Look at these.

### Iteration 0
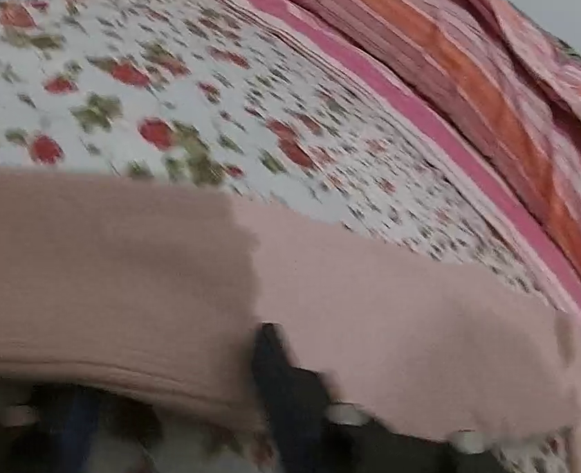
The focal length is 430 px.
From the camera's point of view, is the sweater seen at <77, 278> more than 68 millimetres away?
Yes.
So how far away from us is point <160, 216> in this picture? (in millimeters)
~130 millimetres.
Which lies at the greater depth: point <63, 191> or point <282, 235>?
Point <282, 235>.
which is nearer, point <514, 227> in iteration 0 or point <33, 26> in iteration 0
Point <33, 26> in iteration 0.

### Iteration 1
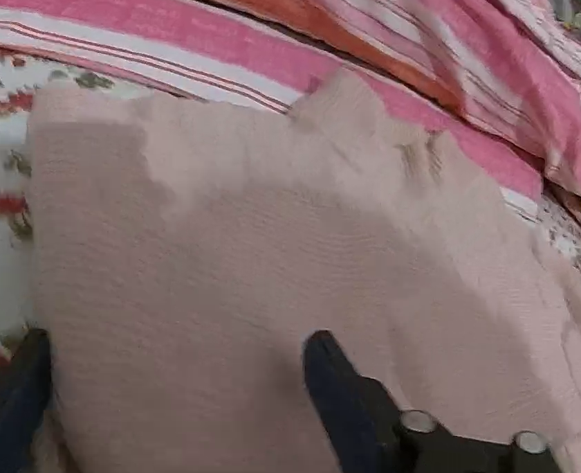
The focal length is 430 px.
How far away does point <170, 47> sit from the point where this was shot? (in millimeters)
~236 millimetres.
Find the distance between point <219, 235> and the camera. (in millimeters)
~152 millimetres.
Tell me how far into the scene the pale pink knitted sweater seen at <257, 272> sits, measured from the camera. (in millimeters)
~151 millimetres.

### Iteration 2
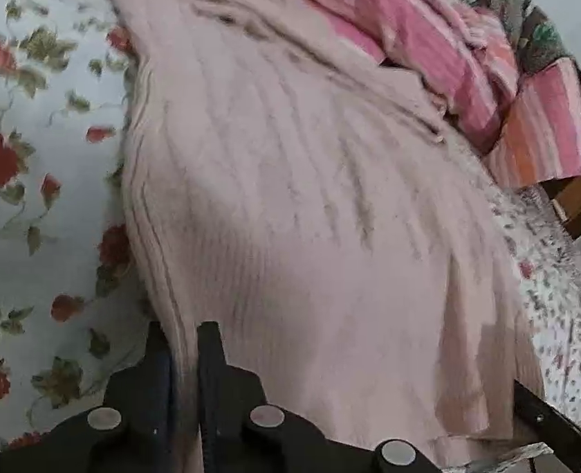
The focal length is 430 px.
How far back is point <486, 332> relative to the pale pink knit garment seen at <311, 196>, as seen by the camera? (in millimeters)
~69 millimetres.
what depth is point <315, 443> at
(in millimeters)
~74 millimetres.
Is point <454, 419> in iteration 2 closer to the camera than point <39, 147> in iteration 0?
No.
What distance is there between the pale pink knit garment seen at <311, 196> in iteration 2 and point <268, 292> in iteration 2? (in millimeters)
~58 millimetres.
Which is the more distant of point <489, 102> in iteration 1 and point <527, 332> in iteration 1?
Point <489, 102> in iteration 1.
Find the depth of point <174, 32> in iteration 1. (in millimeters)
~246 millimetres.
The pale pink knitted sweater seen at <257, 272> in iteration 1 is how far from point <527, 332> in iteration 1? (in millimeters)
~182 millimetres.
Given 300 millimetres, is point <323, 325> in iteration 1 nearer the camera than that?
Yes.
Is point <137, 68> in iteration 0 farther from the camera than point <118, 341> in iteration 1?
Yes.
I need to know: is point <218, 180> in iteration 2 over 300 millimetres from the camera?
No.
